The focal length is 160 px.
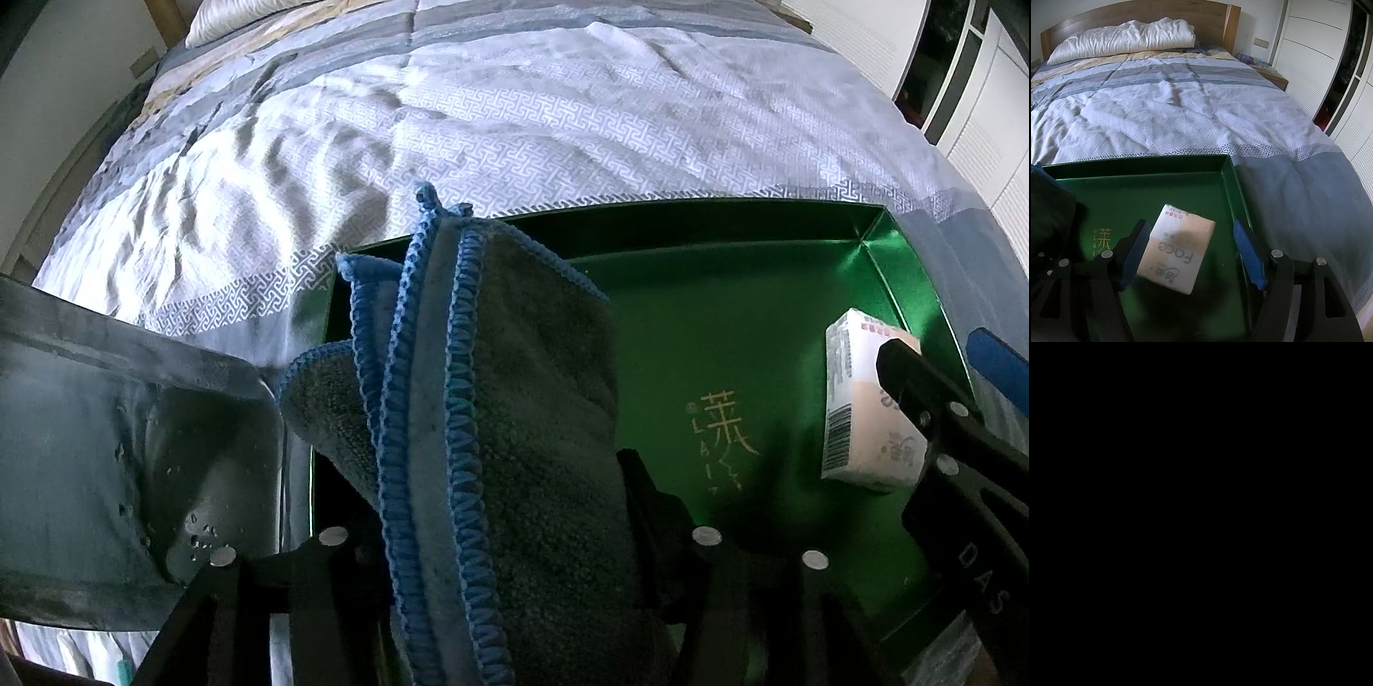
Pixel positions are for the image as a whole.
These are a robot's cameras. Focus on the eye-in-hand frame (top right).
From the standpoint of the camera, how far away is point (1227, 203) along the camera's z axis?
194mm

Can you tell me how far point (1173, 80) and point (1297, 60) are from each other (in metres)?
1.337

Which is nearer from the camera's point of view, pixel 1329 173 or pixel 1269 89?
pixel 1329 173

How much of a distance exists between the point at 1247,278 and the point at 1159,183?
0.494 ft

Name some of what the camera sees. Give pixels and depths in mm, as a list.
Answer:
- green tray (1236, 184): 180 mm

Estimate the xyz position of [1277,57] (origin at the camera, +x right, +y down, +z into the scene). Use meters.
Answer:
(0.797, -1.178, 1.262)

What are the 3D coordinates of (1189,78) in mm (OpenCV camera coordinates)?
(-35, -293, 464)

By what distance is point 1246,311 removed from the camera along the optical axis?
0.114m

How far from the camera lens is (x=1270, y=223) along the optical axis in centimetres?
17.6

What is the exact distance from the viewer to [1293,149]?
29.4 cm

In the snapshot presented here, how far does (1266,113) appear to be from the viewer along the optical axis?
14.17 inches

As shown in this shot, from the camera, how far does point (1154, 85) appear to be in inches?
15.90

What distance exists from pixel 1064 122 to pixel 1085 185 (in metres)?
0.222

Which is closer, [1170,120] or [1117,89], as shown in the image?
[1170,120]

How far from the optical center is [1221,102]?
0.367 meters

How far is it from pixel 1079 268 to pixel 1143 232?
0.047 meters

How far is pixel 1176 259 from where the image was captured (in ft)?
0.396

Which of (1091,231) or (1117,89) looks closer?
(1091,231)
